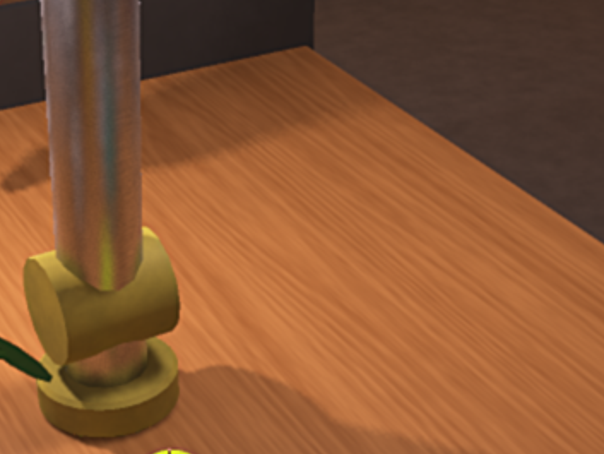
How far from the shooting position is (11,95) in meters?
1.689

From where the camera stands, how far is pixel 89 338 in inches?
43.08

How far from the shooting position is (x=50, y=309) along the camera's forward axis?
3.609ft

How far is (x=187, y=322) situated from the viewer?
128.8cm

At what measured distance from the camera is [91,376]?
44.70 inches

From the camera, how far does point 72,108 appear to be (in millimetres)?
1005

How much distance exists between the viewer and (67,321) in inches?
42.45

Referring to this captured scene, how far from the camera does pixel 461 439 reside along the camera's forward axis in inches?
44.82

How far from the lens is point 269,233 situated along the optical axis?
1.432 metres
